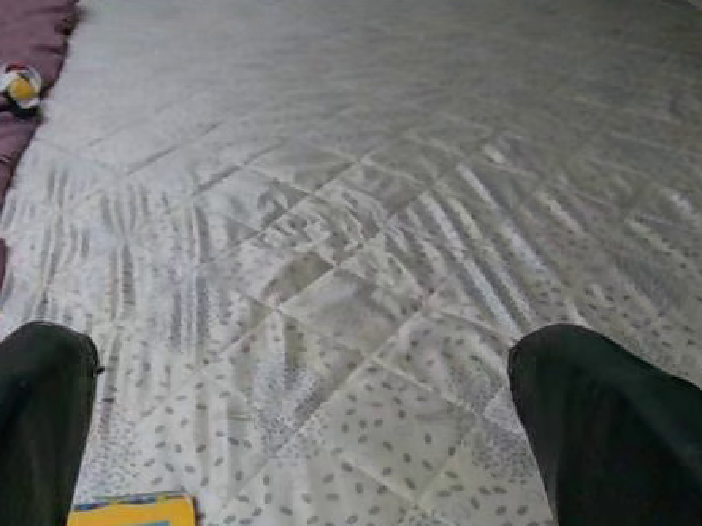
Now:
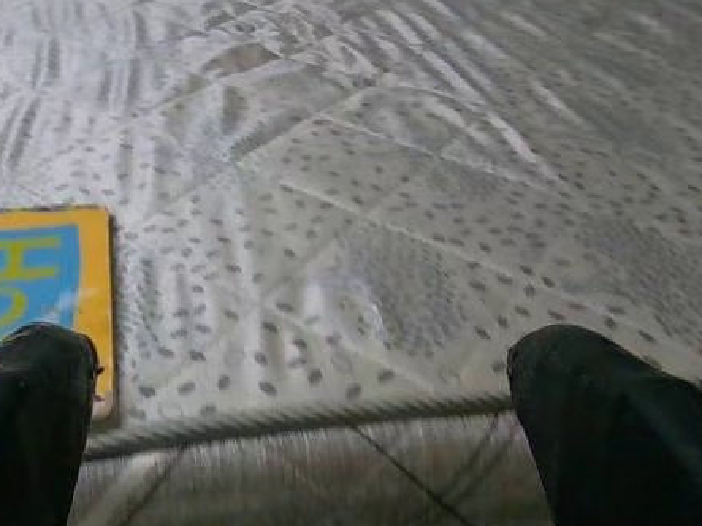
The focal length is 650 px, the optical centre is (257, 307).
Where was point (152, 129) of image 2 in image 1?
[223, 381]
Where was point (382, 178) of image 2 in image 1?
[431, 450]
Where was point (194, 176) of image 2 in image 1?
[263, 448]
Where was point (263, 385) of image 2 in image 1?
out of view
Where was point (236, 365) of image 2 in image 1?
out of view
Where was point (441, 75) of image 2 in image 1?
[482, 297]
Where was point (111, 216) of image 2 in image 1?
[195, 503]
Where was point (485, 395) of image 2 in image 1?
out of view
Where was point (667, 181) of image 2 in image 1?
hidden
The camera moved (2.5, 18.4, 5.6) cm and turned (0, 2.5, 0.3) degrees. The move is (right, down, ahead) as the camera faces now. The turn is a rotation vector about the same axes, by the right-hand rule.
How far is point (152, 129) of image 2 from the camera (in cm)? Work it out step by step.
In image 1: (223, 381)
Lens distortion: small
Without the rotation = (223, 381) rotated by (0, -2.5, -0.3) degrees = (195, 381)
Shift in y = 381 - 129 = 252 px
Pixels from centre = 381 - 307 = 74 px
Depth = (focal length * move down - pixels from centre * move ahead) / shift = (650 * 18.4 - 74 * 5.6) / 252 = (11960 - 414.4) / 252 = 11545.6 / 252 = 45.8 cm
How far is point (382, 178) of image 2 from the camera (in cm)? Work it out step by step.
In image 1: (431, 450)
Lens distortion: small
Without the rotation = (431, 450) rotated by (0, -2.5, -0.3) degrees = (402, 448)
Shift in y = 448 - 178 = 270 px
Pixels from centre = 448 - 307 = 141 px
Depth = (focal length * move down - pixels from centre * move ahead) / shift = (650 * 18.4 - 141 * 5.6) / 270 = (11960 - 789.6) / 270 = 11170.4 / 270 = 41.4 cm
